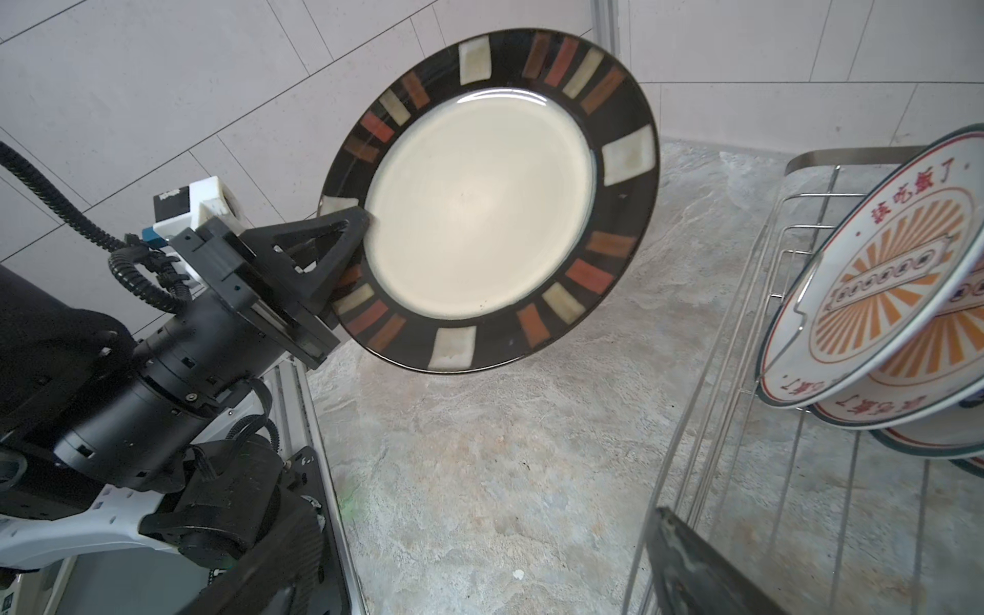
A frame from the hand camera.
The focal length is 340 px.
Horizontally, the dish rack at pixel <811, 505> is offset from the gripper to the right.
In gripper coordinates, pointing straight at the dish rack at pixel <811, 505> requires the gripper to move down.
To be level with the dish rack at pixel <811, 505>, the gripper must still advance 10 centimeters.
